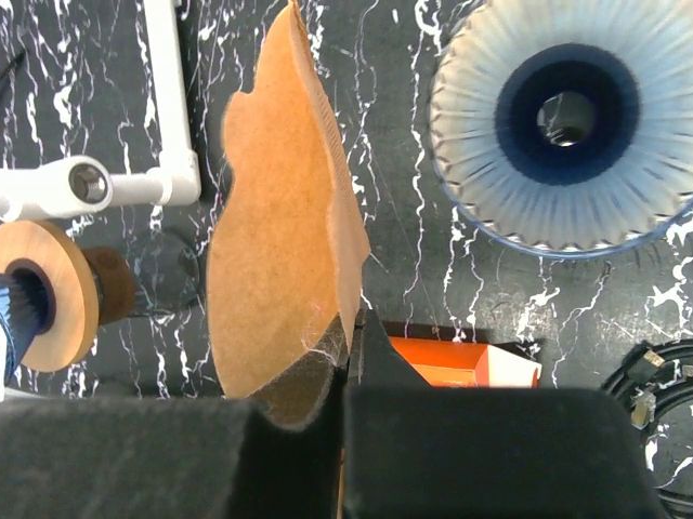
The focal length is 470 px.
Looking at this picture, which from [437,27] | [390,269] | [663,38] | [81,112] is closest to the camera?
[663,38]

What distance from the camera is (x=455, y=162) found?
0.219 metres

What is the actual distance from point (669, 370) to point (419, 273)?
0.195m

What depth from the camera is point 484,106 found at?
0.210 meters

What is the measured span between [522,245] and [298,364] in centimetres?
14.4

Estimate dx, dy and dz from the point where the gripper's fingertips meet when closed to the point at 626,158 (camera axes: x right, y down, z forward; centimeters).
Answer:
(11.4, -6.1, 3.8)

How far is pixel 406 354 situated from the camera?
0.358 metres

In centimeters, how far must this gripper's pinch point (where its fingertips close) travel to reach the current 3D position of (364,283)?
26.1

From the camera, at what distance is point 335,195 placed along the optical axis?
11.7 cm

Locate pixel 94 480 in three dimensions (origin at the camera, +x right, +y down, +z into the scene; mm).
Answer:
(-16, 14, 31)

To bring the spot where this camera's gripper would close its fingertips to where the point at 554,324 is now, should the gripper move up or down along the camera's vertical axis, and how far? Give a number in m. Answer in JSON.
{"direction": "down", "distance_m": 0.031}

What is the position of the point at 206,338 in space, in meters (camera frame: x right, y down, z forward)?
(-0.145, 0.083, 0.498)

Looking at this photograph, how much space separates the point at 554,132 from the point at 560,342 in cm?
19.5

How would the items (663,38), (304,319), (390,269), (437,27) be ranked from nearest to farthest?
(304,319) < (663,38) < (437,27) < (390,269)

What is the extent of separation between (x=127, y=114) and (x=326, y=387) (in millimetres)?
499

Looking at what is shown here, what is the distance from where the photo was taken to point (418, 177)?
375 mm

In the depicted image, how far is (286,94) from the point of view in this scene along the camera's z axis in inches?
4.69

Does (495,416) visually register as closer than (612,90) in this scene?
Yes

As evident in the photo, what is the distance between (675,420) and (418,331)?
0.653ft

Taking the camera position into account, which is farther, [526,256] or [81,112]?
[81,112]

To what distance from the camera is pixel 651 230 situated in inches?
7.33

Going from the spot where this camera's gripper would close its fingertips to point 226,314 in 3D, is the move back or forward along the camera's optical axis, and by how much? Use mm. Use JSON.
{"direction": "back", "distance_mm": 18}

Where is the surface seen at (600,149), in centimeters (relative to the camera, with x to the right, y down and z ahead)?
(11.0, -4.8, 19.5)

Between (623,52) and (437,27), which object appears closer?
(623,52)

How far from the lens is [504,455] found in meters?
0.030

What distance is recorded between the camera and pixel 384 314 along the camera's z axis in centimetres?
40.5

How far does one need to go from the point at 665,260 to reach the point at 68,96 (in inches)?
23.33
